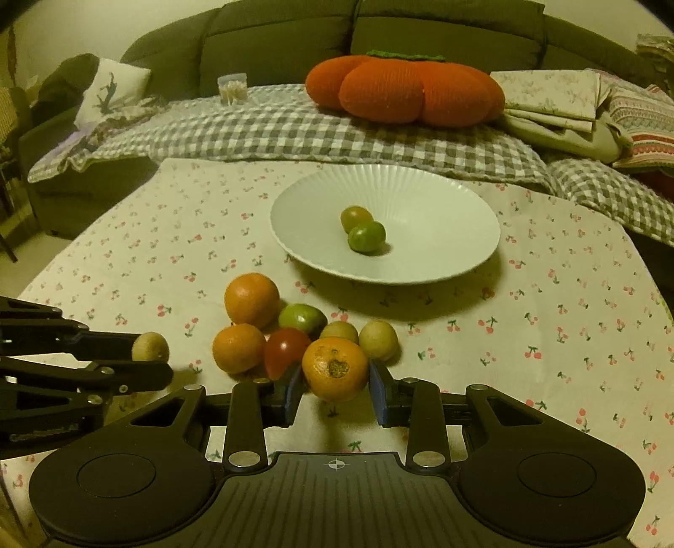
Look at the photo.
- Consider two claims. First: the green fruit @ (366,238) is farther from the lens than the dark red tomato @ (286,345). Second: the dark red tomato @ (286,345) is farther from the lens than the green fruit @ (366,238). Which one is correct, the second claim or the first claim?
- the first claim
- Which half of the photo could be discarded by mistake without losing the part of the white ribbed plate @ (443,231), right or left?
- left
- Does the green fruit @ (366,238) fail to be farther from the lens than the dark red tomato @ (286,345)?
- no
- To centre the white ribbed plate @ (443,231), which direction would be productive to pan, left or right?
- right
